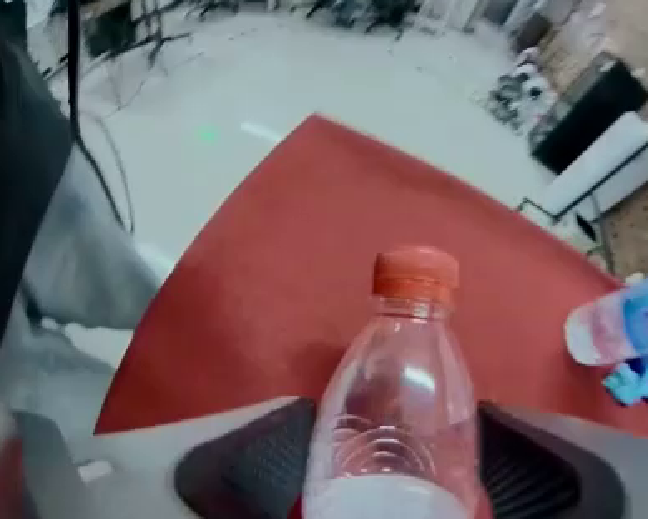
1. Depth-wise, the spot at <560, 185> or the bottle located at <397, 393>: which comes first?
The bottle located at <397, 393>.
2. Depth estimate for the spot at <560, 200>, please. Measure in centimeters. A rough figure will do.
117 cm.
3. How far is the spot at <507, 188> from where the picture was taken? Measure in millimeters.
1359 mm.
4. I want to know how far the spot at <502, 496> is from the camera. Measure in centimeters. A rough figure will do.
6 cm.
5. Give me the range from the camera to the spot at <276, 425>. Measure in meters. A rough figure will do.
0.08 m.
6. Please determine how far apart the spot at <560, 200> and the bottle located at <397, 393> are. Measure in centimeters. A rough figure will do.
192 cm.
